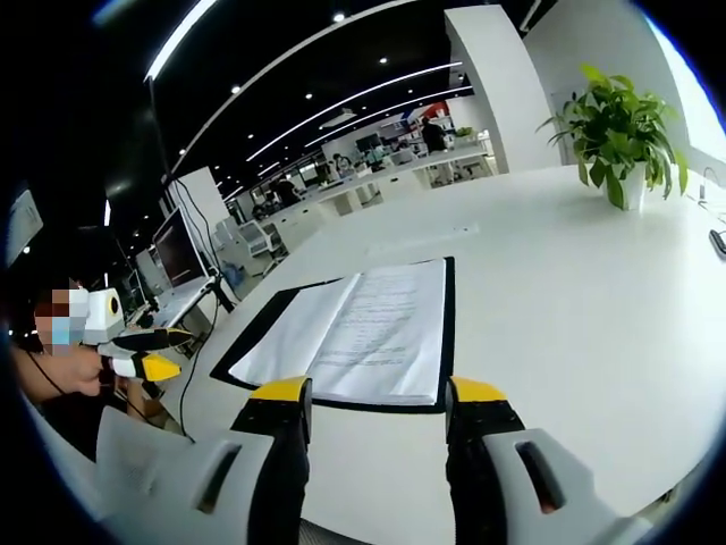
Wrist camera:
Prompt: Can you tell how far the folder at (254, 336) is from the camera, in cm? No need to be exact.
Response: roughly 48 cm

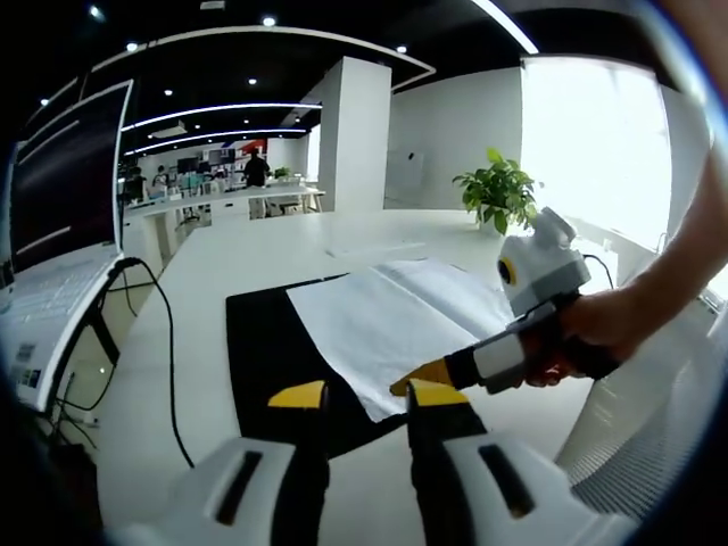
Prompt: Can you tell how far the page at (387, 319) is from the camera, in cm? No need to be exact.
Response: roughly 34 cm

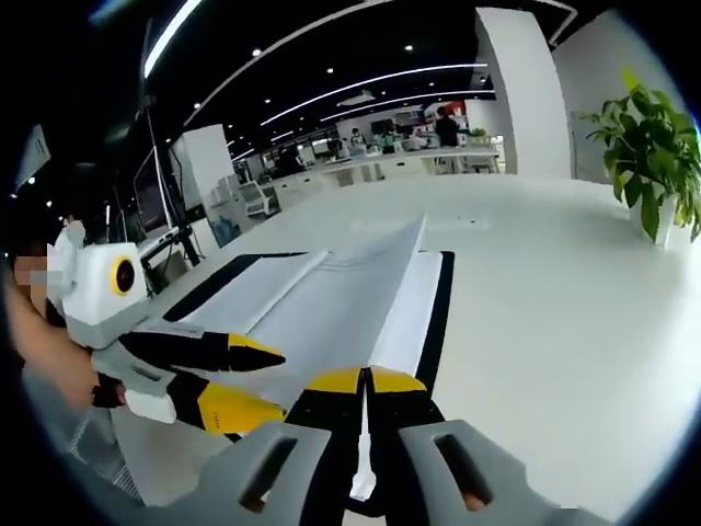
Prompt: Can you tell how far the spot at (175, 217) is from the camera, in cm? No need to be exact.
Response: roughly 48 cm

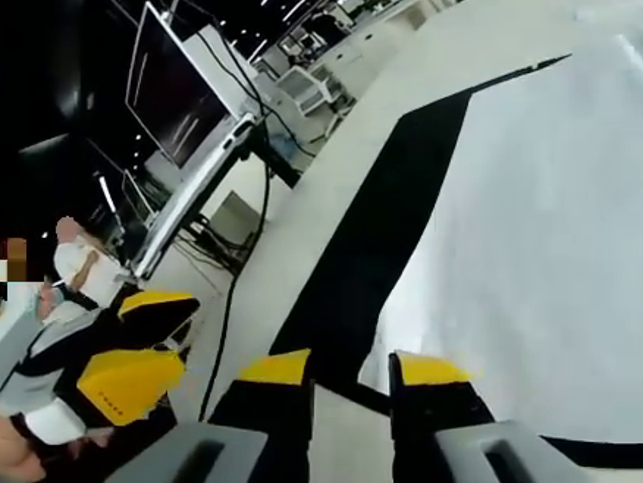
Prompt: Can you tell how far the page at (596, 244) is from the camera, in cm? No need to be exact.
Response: roughly 10 cm

